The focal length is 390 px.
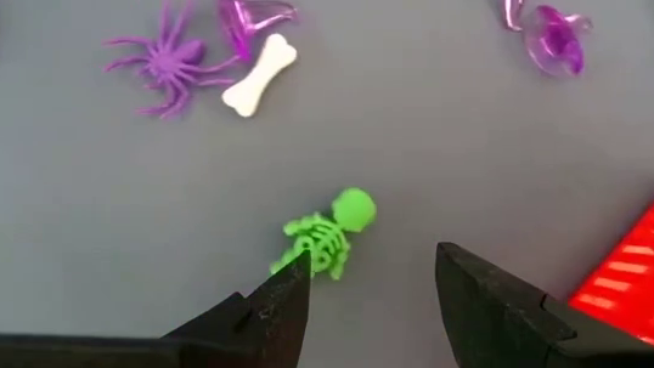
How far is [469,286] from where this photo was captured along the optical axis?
8.2 centimetres

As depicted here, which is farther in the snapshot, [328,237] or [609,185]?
[609,185]

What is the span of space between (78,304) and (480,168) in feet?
0.413

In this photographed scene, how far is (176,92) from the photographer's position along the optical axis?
0.367 feet

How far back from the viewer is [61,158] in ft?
0.355

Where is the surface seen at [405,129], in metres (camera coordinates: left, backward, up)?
(-0.024, -0.121, 0.017)

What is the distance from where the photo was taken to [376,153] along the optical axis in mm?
120

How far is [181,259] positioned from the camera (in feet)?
0.370

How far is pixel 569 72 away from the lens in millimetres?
125

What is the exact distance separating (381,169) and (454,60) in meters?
0.041

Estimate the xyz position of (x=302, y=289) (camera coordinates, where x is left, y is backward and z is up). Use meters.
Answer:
(0.005, -0.084, -0.023)

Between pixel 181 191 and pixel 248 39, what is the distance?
4.7 cm

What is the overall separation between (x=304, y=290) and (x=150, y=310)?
0.174 ft

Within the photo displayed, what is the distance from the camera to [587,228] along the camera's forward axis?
5.12 inches

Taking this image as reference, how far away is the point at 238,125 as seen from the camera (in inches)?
4.51

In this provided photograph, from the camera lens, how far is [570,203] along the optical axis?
12.9 cm

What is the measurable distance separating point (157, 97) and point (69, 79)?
2.4 centimetres

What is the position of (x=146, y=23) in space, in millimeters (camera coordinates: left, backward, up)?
(51, -111, 45)

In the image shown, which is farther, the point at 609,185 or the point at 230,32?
the point at 609,185

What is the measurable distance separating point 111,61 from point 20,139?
0.032 meters
